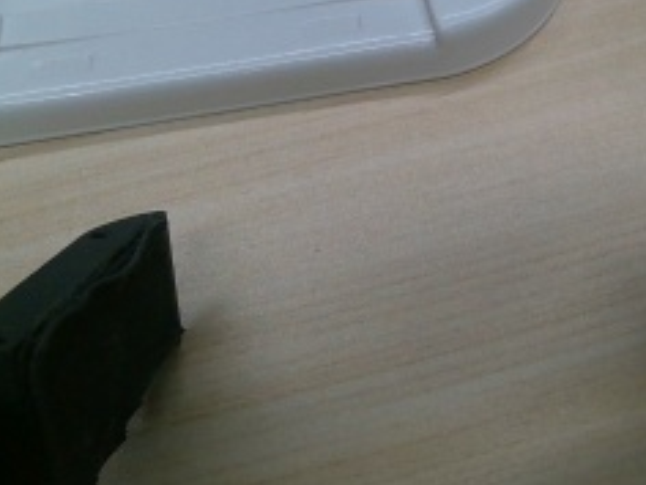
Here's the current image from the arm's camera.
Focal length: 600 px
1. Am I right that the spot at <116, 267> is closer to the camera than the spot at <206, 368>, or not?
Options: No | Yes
Yes
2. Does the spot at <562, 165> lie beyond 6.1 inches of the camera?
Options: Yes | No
No
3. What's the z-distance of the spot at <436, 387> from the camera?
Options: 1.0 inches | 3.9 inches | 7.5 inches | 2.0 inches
3.9 inches
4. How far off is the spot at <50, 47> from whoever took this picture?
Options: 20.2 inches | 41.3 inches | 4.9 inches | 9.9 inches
4.9 inches
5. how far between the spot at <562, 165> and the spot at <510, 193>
0.5 inches
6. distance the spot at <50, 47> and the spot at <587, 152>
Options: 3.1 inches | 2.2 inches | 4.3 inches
4.3 inches
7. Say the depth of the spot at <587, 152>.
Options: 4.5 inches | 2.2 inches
4.5 inches
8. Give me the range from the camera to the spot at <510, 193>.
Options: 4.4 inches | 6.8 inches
4.4 inches
